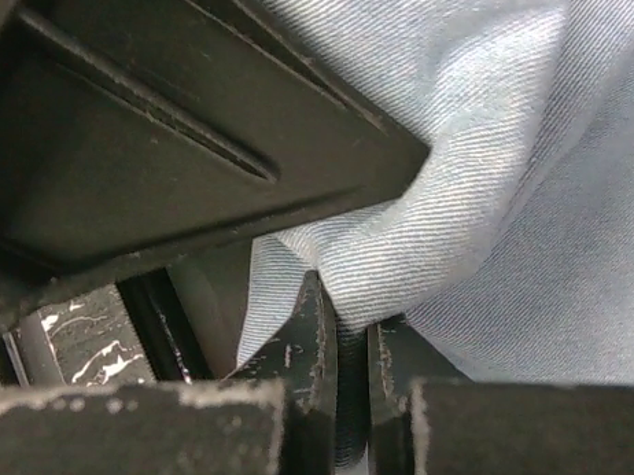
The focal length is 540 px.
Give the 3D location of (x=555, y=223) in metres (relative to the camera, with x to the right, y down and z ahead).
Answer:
(0.081, -0.005, 0.176)

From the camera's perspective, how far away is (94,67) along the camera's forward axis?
0.090m

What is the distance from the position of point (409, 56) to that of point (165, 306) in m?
0.150

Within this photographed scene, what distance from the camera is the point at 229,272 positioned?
260 mm

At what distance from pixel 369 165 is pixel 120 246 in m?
0.051

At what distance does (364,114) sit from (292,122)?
0.61 inches

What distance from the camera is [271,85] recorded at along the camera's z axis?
0.103m

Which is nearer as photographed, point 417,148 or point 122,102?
point 122,102

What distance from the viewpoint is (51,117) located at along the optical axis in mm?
91

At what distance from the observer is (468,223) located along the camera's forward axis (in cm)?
13.1

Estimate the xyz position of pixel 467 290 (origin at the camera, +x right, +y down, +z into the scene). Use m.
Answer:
(0.048, 0.017, 0.170)

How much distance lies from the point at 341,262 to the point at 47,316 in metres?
0.314

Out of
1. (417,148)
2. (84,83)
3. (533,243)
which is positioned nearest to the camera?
(84,83)

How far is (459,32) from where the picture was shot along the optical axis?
0.131m

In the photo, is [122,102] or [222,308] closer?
[122,102]

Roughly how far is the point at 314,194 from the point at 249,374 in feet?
0.131

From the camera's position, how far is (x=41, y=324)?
382mm

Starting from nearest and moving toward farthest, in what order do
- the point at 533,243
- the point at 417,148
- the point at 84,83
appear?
the point at 84,83 → the point at 417,148 → the point at 533,243

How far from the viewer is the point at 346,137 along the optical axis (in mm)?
110

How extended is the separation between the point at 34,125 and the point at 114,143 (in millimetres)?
12

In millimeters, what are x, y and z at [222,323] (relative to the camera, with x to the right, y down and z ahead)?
(-41, 38, 246)

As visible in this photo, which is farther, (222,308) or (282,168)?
(222,308)

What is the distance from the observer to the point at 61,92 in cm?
9.1
